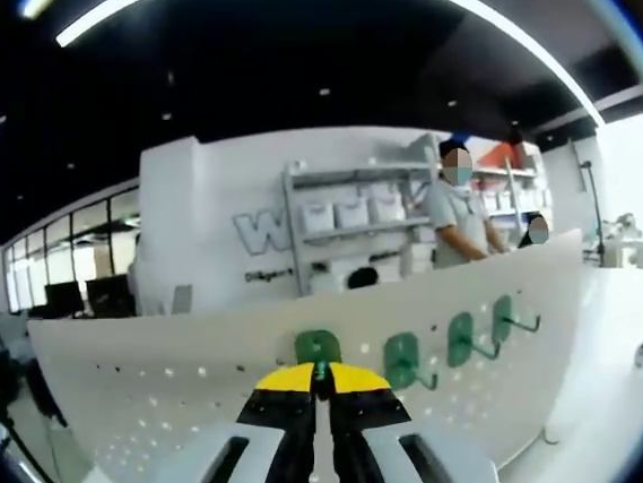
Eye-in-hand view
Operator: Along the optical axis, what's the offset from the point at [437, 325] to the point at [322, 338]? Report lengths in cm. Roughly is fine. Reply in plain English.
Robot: Estimated -2 centimeters.
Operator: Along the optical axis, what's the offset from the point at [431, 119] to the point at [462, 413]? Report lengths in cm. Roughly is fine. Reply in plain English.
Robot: Estimated -252 centimeters.
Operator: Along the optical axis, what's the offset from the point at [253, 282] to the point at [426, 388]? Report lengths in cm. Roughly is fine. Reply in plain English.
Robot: Estimated -240 centimeters.
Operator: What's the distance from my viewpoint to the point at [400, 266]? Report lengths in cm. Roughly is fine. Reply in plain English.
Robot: It's 269 centimeters away.
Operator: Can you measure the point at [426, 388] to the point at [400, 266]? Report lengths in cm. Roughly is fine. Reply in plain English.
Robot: Estimated: 270 centimeters.
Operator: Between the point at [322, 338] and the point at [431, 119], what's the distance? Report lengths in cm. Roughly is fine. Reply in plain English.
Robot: Roughly 339 centimeters in a straight line.
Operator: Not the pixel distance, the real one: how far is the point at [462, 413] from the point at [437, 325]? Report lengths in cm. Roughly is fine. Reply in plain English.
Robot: Looks like 11 centimeters.
